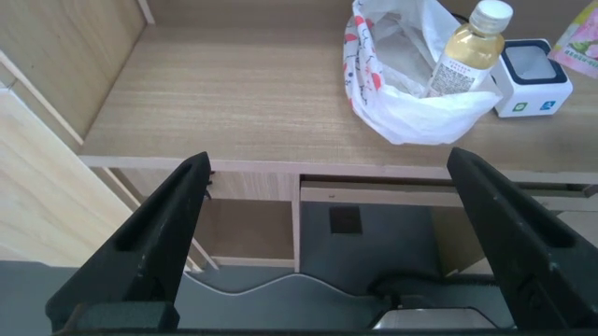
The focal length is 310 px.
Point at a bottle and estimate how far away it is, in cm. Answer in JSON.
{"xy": [474, 47], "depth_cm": 33.6}
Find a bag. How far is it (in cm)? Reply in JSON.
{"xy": [399, 31], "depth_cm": 55.3}
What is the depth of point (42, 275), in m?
1.009
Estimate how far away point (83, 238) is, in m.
0.726
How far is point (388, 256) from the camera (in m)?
1.031
